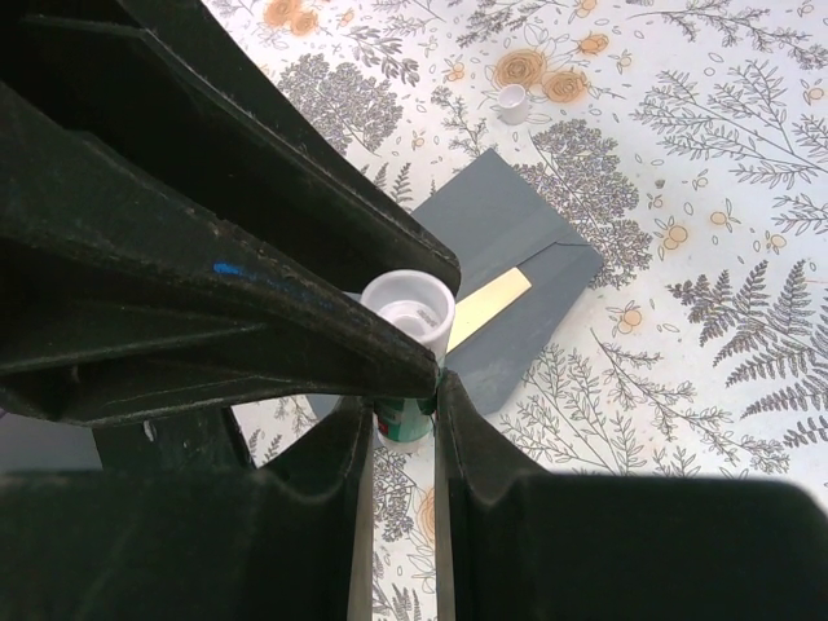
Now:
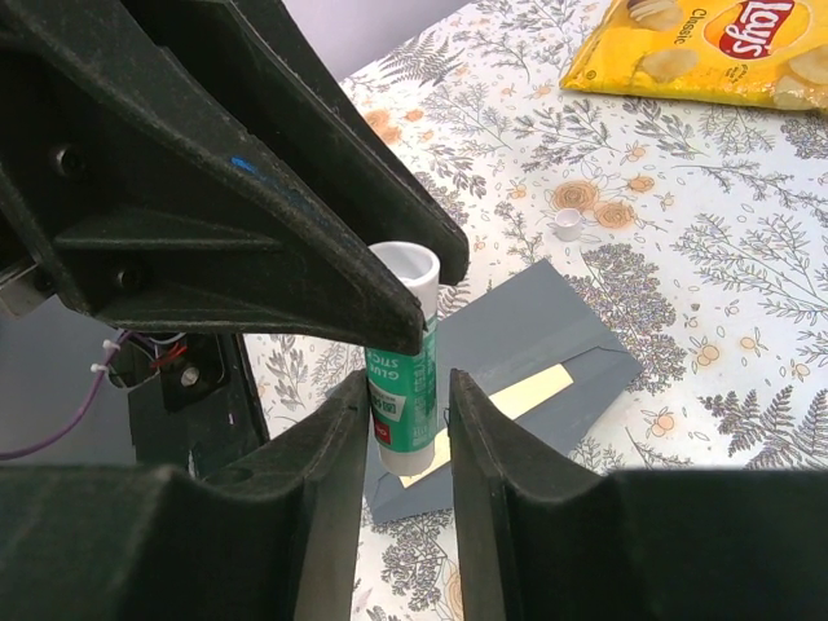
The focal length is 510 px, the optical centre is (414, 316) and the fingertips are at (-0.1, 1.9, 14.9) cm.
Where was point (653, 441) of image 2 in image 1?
[621, 340]
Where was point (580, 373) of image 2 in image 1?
[538, 275]
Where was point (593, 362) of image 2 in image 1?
[551, 261]
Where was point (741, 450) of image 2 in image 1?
[714, 338]
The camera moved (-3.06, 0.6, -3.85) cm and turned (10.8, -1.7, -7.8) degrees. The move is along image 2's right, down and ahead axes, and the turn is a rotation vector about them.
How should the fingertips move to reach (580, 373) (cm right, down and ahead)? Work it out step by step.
Match in image 1: (538, 275)
Lens distortion: small
With the camera's turn undone = (538, 275) rotated by (-10.8, 1.7, 7.8) degrees = (553, 390)
Disparity in x = 553 - 580 = -27 px
Pixels from centre = 553 - 414 = 139 px
Depth = (focal length · move right - pixels from centre · move ahead) / disparity = (510 · (-3.06) - 139 · (-3.85)) / (-27) = (-1560.6 - (-535.15)) / (-27) = -1025.45 / (-27) = 38.0 cm
Right of the camera = (x - centre x) · depth / focal length = (580 - 414) · 38.0 / 510 = 12.4 cm
Down from the camera = (y - centre y) · depth / focal length = (373 - 316) · 38.0 / 510 = 4.2 cm
From the fingertips = (right, down, depth) - fingertips = (12.4, 4.2, 38.0) - (-0.1, 1.9, 14.9) = (12.5, 2.3, 23.1) cm
Is that point where the fingertips would close? no
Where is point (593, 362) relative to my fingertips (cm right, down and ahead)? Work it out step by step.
Match in image 1: (551, 261)
Lens distortion: small
With the camera's turn undone = (551, 261) rotated by (-10.8, 1.7, 7.8) degrees = (567, 377)
Disparity in x = 567 - 593 = -26 px
Pixels from centre = 567 - 414 = 153 px
Depth = (focal length · move right - pixels from centre · move ahead) / disparity = (510 · (-3.06) - 153 · (-3.85)) / (-26) = (-1560.6 - (-589.05)) / (-26) = -971.55 / (-26) = 37.4 cm
Right of the camera = (x - centre x) · depth / focal length = (593 - 414) · 37.4 / 510 = 13.1 cm
Down from the camera = (y - centre y) · depth / focal length = (362 - 316) · 37.4 / 510 = 3.4 cm
From the fingertips = (right, down, depth) - fingertips = (13.1, 3.4, 37.4) - (-0.1, 1.9, 14.9) = (13.2, 1.5, 22.5) cm
Is that point where the fingertips would close? no
